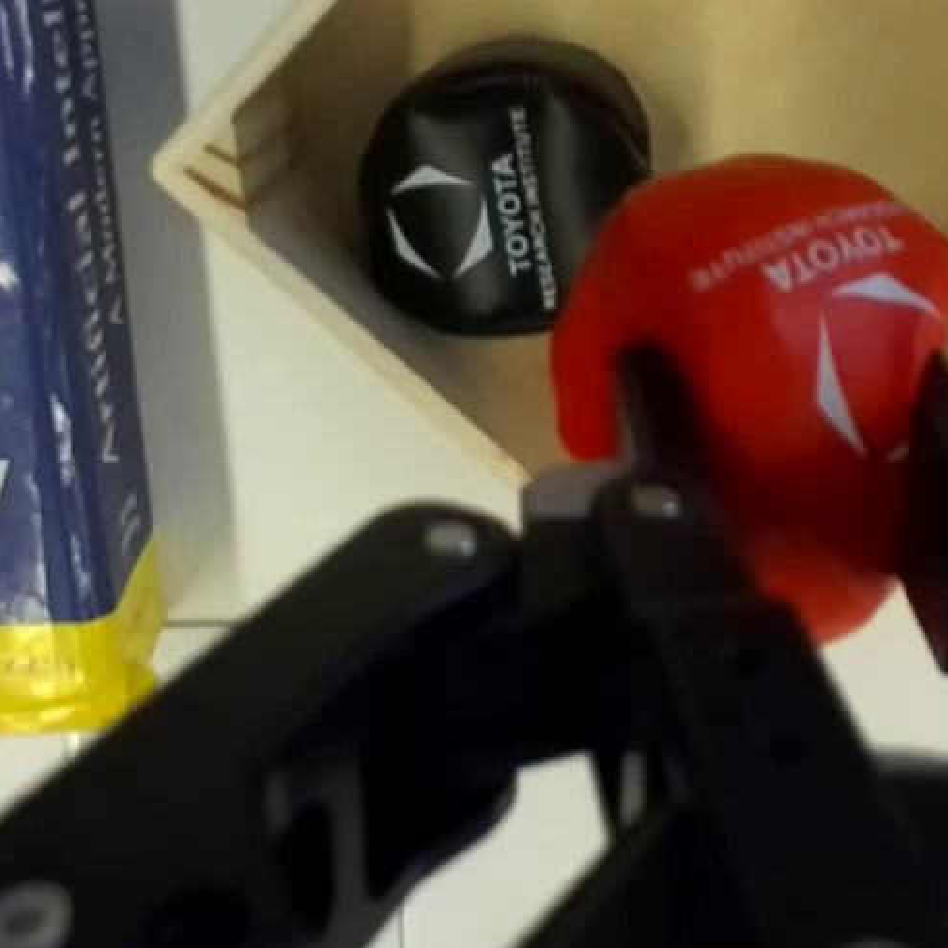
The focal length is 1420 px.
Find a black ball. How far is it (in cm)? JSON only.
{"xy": [489, 203], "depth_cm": 23.5}
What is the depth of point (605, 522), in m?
0.123
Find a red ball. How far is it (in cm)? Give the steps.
Location: (786, 298)
Edges: (601, 227), (906, 457)
Size in pixels = √((906 − 601)² + (457 − 227)²) = 382 px
True size ≈ 4.5 cm
Distance = focal length × true size / size in pixels = 1420 × 4.5 / 382 = 16.7 cm
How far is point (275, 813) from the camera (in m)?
0.093
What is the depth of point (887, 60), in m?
0.286
